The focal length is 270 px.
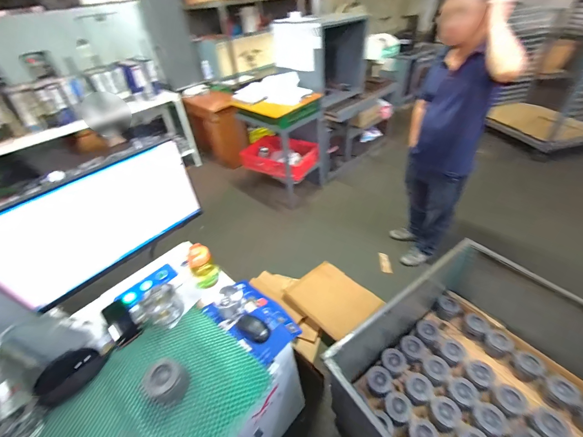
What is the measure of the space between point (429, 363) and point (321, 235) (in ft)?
4.83

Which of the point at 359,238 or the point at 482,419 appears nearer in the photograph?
the point at 482,419

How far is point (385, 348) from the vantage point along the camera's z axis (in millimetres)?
1133

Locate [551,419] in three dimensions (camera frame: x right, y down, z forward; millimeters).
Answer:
(876, 678, 897)

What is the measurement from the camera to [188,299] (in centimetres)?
93.8

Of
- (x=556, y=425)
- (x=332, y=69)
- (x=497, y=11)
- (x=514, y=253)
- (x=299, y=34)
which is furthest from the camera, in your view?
(x=332, y=69)

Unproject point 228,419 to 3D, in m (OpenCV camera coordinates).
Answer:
(-0.158, 0.508, 0.670)

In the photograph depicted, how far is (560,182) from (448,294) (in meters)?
1.04

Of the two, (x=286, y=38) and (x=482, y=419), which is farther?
(x=286, y=38)

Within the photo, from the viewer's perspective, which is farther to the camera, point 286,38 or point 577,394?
point 286,38

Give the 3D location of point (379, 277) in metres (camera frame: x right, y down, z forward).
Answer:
(0.732, 0.496, 2.217)

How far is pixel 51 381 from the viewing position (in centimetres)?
72.2

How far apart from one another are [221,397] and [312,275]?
1230 millimetres

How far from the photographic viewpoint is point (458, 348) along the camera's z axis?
108.4 cm

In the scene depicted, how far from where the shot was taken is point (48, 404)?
68.9cm

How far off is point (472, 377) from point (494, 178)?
61.22 inches

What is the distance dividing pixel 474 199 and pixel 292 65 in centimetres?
186.7

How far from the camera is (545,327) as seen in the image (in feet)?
3.97

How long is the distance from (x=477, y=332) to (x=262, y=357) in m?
0.99

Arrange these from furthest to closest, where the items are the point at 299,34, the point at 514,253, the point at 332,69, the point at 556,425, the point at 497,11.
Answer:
the point at 332,69, the point at 299,34, the point at 514,253, the point at 497,11, the point at 556,425

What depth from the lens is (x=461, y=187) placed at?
61.65 inches

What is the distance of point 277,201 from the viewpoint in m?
2.51

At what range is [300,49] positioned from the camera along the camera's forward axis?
216.4cm
